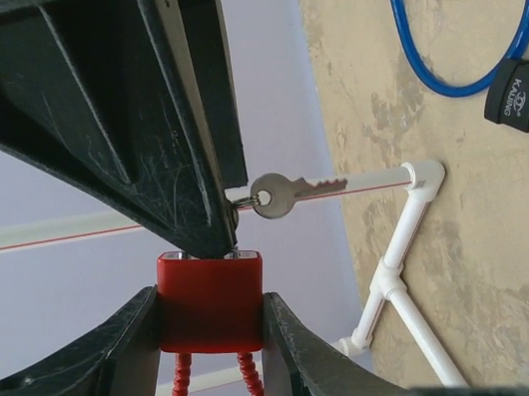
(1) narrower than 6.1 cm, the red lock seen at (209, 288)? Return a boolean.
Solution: True
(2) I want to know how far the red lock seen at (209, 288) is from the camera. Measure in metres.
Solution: 0.128 m
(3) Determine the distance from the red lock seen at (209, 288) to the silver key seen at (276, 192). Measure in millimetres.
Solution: 38 mm
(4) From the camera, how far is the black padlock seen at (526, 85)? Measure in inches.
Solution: 14.2 in
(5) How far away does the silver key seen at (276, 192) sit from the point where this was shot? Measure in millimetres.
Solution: 138 mm
